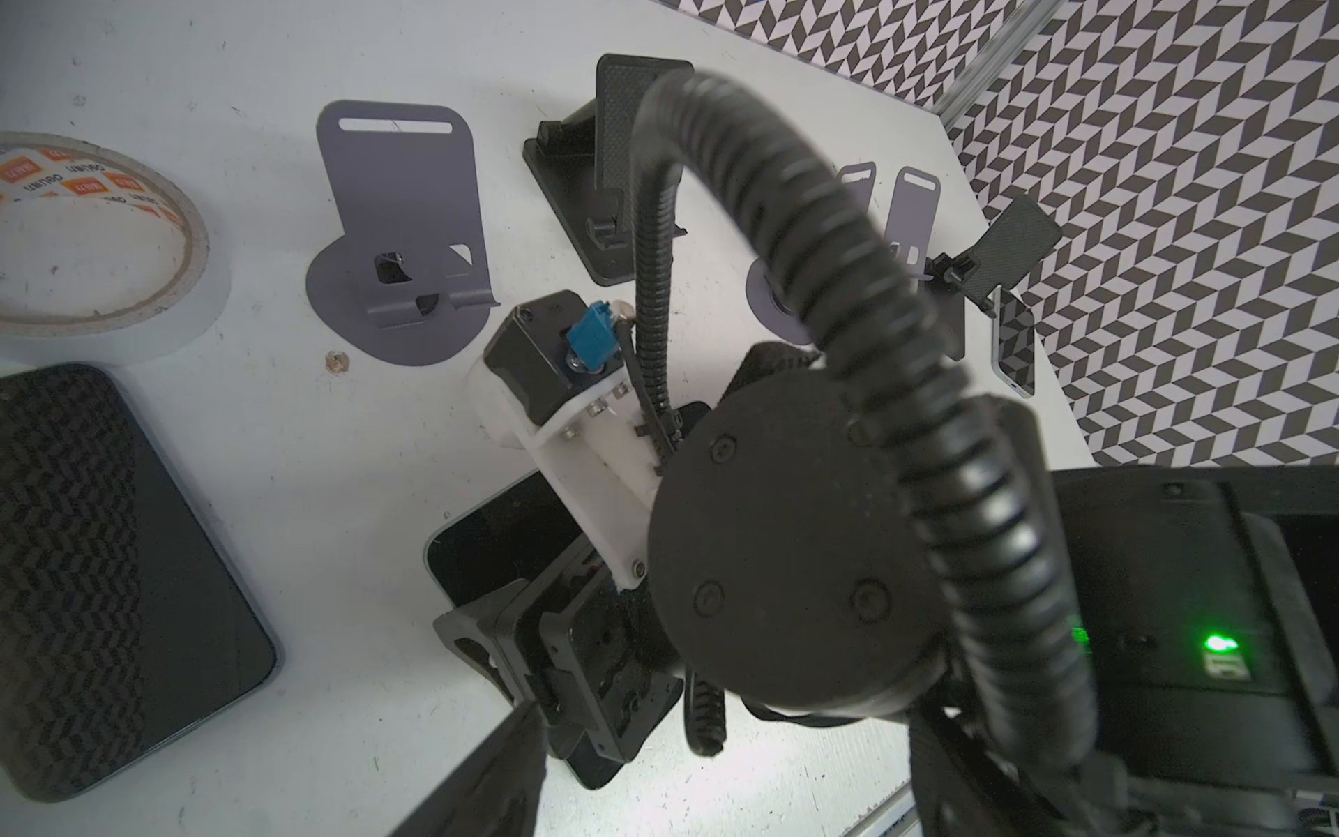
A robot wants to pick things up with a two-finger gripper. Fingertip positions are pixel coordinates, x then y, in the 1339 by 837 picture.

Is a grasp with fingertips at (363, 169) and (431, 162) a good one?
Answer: No

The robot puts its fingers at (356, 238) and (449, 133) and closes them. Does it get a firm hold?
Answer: No

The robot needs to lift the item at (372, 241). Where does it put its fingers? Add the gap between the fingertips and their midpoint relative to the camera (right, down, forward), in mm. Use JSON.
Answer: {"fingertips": [[306, 193], [488, 172]], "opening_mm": 75, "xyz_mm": [-142, -116, 211]}

